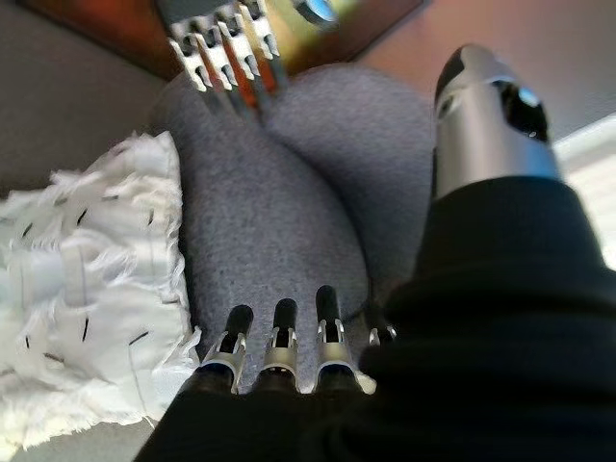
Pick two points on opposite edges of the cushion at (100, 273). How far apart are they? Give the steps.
Real size ≈ 36.5 cm
Edges: (100, 156), (100, 422)
Apparent size = 422 - 156 = 266 px
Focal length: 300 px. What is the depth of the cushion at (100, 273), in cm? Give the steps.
Depth = focal length · real size / apparent size = 300 · 36.5 / 266 = 41.2 cm
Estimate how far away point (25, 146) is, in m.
0.68
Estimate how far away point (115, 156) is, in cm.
45.3
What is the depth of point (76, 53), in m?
0.90
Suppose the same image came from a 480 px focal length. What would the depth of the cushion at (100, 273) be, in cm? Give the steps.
Depth = focal length · real size / apparent size = 480 · 36.5 / 266 = 65.9 cm
